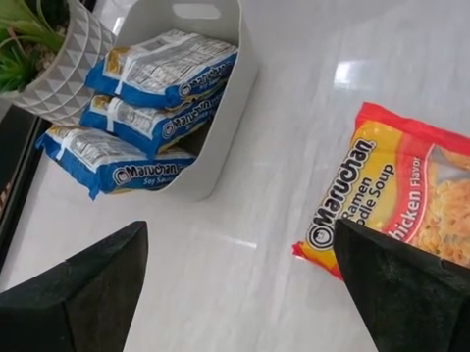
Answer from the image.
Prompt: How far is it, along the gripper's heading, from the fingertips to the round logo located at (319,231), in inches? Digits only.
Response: 5.0

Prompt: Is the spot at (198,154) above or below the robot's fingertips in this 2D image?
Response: above

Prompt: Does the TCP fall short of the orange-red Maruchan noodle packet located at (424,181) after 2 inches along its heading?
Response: yes

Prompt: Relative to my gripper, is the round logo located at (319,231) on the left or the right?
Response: right

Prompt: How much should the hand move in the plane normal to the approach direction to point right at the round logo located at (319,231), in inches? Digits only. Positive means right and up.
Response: (+2.8, -2.7)

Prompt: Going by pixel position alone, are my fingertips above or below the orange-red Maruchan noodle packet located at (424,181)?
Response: below

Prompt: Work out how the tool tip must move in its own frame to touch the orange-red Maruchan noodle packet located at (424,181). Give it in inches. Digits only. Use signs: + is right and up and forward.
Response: (+5.5, -1.0, +4.7)

